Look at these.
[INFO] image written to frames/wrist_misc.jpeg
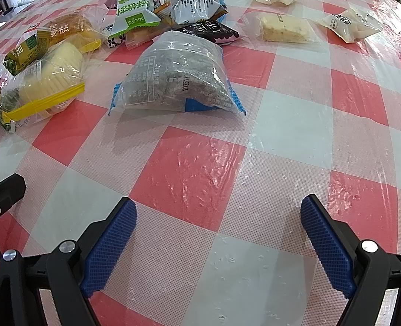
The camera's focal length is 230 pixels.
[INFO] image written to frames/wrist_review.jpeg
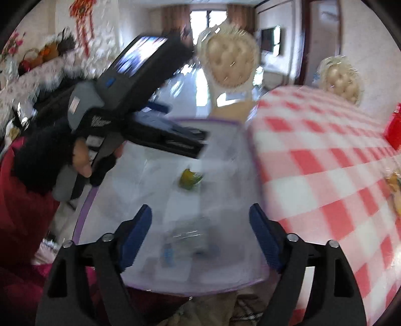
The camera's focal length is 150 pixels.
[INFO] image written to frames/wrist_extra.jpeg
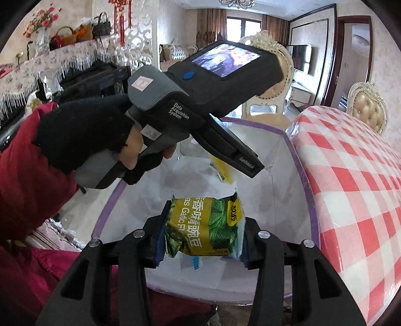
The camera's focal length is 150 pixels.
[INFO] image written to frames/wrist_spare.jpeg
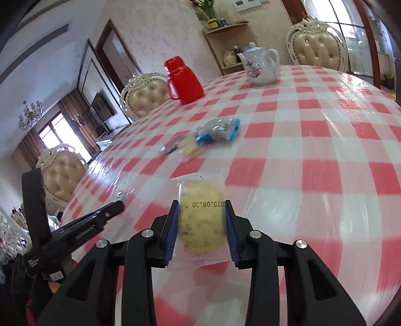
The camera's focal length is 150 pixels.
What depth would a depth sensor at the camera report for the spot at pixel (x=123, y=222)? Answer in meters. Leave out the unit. 0.242
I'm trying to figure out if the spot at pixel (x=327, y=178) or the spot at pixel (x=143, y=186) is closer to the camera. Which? spot at pixel (x=327, y=178)
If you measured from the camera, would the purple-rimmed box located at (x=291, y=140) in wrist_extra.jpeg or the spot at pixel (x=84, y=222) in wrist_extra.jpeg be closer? purple-rimmed box located at (x=291, y=140) in wrist_extra.jpeg
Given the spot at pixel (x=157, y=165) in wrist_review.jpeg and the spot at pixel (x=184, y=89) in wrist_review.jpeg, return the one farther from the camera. spot at pixel (x=184, y=89) in wrist_review.jpeg
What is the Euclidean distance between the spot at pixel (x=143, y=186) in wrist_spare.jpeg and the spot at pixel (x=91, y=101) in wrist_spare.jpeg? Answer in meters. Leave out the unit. 4.821
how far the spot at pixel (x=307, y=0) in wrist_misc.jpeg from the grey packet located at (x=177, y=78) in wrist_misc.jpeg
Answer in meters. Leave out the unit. 0.317
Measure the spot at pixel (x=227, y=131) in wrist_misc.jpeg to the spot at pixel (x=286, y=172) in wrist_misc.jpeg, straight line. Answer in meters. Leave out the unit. 0.047
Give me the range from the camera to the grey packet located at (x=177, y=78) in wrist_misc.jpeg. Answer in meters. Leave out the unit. 0.134
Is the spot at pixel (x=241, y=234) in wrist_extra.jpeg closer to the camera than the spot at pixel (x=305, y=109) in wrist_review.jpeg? yes
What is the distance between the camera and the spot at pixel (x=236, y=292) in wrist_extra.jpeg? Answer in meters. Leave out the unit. 0.167
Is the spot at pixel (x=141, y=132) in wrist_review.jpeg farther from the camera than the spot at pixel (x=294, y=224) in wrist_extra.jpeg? no
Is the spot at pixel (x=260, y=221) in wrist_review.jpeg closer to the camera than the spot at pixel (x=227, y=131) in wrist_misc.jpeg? yes
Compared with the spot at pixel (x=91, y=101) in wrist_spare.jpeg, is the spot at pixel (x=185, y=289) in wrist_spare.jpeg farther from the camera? no
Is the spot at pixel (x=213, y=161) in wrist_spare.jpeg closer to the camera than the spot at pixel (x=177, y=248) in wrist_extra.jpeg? no
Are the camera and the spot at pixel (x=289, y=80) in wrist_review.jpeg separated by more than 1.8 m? yes
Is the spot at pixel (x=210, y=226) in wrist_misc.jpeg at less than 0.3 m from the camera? yes
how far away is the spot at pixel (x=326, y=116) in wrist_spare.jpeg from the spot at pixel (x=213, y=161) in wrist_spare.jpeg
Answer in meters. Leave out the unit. 0.250
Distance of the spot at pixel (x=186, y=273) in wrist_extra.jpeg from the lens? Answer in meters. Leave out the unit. 0.196
